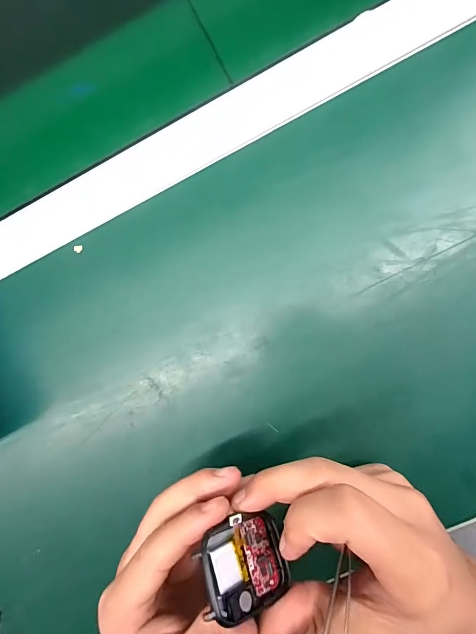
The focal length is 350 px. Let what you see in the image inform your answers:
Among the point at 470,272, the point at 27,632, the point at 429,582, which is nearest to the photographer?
the point at 429,582

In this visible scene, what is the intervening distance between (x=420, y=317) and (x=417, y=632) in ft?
0.552

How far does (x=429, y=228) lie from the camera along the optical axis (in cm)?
23.7

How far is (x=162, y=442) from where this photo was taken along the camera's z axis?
0.848 feet

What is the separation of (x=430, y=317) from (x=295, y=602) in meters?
0.185

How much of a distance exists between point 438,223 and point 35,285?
301 mm

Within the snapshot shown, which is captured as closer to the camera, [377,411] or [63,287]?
[377,411]

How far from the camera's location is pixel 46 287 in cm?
27.2

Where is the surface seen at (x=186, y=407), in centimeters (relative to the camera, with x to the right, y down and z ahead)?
(-3.8, 6.6, 25.7)

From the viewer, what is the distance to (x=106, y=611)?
182 mm

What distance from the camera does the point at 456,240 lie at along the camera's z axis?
9.25 inches

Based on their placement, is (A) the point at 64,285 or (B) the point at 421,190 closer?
(B) the point at 421,190

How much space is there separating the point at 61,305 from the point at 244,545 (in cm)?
21.2

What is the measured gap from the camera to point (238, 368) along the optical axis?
0.832ft

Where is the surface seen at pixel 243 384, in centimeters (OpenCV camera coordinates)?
(0.4, 4.9, 25.4)

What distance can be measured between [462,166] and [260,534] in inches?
10.45

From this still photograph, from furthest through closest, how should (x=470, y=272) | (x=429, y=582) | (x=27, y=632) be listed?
1. (x=27, y=632)
2. (x=470, y=272)
3. (x=429, y=582)

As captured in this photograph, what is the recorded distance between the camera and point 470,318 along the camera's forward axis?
0.241m

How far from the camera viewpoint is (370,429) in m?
0.237

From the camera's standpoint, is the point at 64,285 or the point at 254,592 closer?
the point at 254,592

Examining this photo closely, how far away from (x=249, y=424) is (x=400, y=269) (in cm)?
15.2

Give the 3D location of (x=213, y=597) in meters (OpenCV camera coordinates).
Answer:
(-0.011, 0.123, 0.156)

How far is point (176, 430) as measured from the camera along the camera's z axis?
0.256 meters
